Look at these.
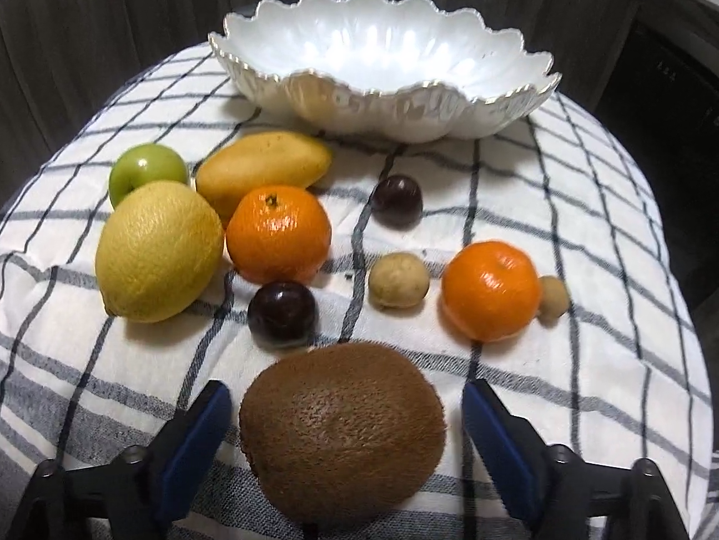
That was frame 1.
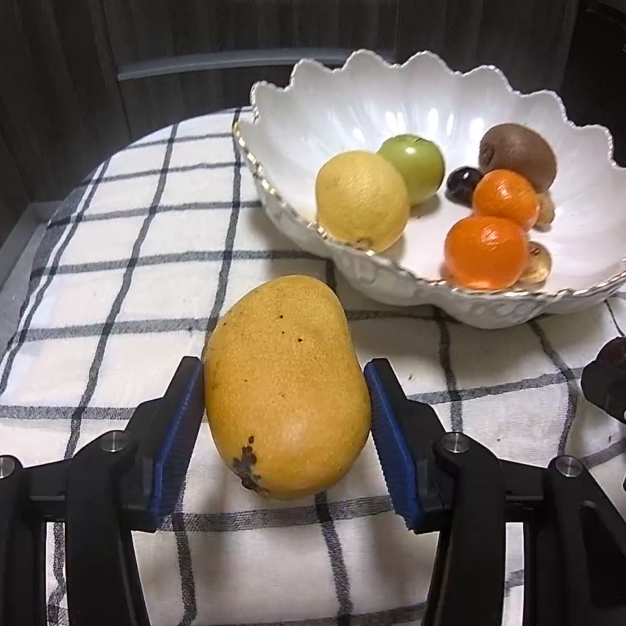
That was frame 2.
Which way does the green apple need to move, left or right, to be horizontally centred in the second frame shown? left
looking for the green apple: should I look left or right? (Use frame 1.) left
